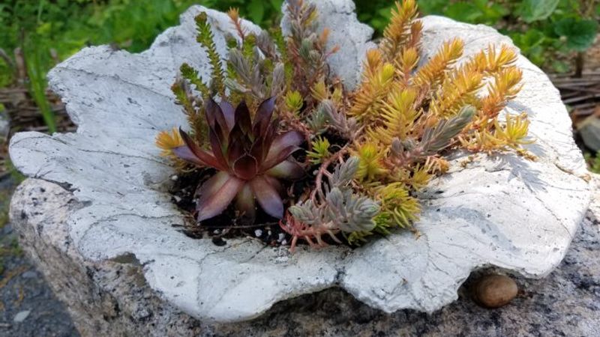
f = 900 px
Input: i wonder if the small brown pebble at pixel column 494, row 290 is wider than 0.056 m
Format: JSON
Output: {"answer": false}
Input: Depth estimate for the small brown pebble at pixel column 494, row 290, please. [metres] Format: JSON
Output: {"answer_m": 0.572}
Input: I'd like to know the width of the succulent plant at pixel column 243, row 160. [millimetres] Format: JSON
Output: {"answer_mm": 88}
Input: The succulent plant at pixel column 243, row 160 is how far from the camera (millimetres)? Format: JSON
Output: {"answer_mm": 585}
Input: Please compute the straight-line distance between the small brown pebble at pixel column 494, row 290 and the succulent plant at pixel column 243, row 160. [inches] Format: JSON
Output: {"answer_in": 7.2}
